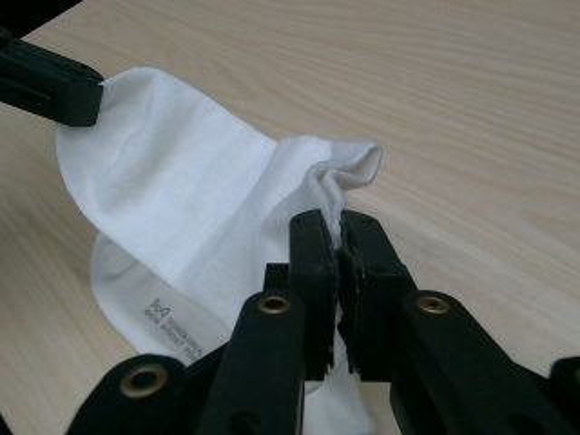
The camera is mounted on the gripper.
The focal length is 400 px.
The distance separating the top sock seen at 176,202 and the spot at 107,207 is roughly 3.1 cm.
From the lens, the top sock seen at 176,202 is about 17.8 cm away.
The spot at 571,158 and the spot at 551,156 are 1.0 cm apart.
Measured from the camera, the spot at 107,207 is 17.8 cm away.
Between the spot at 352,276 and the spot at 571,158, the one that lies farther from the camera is the spot at 571,158.
